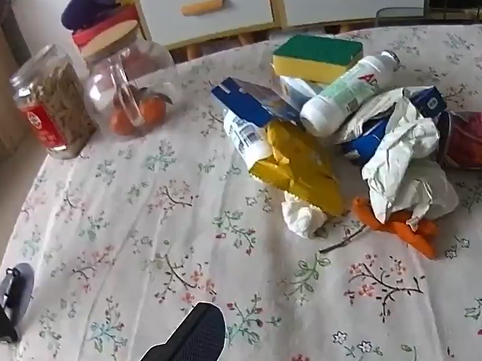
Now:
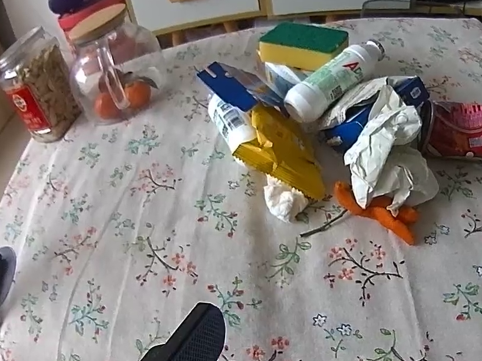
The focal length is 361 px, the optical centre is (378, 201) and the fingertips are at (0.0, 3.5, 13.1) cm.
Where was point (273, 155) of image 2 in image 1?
[290, 172]
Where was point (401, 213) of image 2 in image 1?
[421, 227]
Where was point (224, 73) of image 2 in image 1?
[238, 88]
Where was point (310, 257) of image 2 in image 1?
[330, 273]
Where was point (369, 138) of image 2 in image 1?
[387, 152]
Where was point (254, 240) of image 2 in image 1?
[272, 257]
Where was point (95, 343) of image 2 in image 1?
[114, 360]
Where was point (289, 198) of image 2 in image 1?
[307, 214]
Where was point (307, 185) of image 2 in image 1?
[325, 200]
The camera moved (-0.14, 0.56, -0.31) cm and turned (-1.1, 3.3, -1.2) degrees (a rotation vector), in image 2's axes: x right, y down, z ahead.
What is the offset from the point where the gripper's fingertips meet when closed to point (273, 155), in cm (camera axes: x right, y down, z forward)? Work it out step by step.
Same point in image 1: (290, 172)
Lens distortion: small
Without the rotation = (290, 172) rotated by (1.1, -3.3, 1.2) degrees = (268, 162)
Disparity in y = 162 − 155 = 7 px, too small to triangulate
Depth by eye ≈ 25.3 cm
Right of the camera ≈ -7.6 cm
Down from the camera ≈ -3.3 cm
From the fingertips = (right, down, depth) − fingertips = (-7.6, -3.3, 25.3) − (0.0, 3.5, 13.1) = (-7.6, -6.8, 12.2) cm
Would closing now pinch that exact spot? no
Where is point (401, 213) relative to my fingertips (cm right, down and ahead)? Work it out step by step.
Same point in image 1: (421, 227)
Lens distortion: small
Without the rotation = (421, 227) rotated by (1.1, -3.3, 1.2) degrees = (400, 221)
Disparity in y = 221 − 213 = 8 px, too small to triangulate
Depth by eye ≈ 27.1 cm
Right of the camera = (x − centre x) × depth / focal length = (401 − 378) × 27.1 / 361 = 1.7 cm
Down from the camera = (y − centre y) × depth / focal length = (213 − 201) × 27.1 / 361 = 0.9 cm
From the fingertips = (right, down, depth) − fingertips = (1.7, 0.9, 27.1) − (0.0, 3.5, 13.1) = (1.7, -2.6, 14.0) cm
Would closing now pinch that exact spot? no
